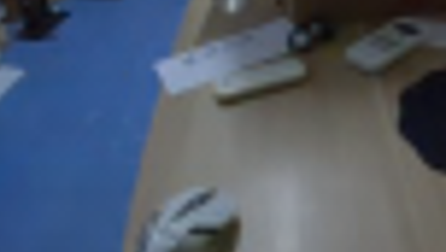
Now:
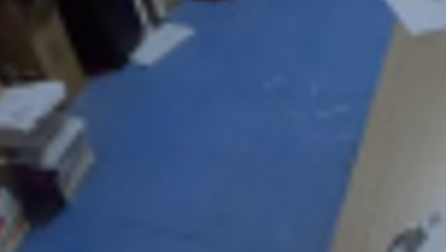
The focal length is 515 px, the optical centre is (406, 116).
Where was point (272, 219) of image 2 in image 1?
[107, 238]
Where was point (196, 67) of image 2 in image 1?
[28, 107]
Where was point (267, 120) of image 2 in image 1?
[92, 151]
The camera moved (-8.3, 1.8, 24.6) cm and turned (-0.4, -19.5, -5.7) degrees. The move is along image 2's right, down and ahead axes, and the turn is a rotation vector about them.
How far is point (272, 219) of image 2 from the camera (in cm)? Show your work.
In image 1: (107, 238)
Lens distortion: too large to triangulate
Depth by eye ≈ 126.0 cm
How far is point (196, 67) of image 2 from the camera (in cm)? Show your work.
In image 1: (28, 107)
Lens distortion: too large to triangulate
Depth by eye ≈ 189.7 cm
